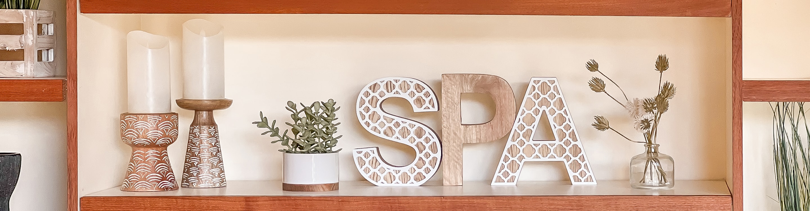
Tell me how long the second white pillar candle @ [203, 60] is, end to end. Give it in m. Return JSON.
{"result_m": 0.14}
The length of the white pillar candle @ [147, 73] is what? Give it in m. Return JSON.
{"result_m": 0.14}
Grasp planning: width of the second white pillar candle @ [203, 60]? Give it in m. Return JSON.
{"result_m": 0.07}
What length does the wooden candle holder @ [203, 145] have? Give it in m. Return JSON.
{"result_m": 0.16}
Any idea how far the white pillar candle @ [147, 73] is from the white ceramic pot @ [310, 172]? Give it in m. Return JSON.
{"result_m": 0.34}
